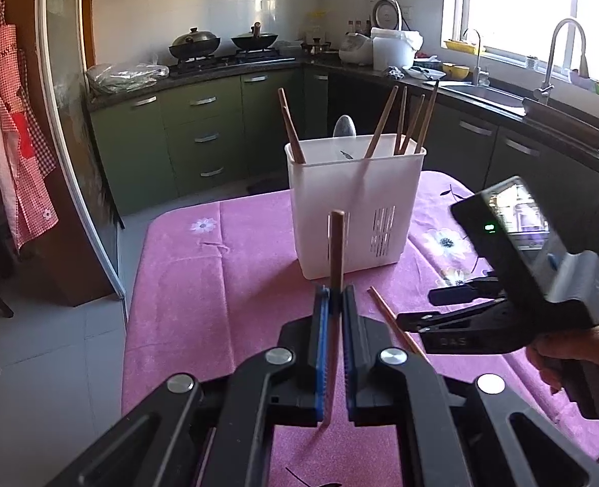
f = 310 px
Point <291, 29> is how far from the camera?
Looks like 77.9 inches.
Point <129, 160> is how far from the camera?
Looks like 60.3 inches.
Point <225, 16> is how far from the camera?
Looks like 67.1 inches.
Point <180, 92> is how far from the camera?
Looks like 57.2 inches.
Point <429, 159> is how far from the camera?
Looks like 44.0 inches.
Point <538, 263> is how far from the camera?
Looks like 5.6 inches.
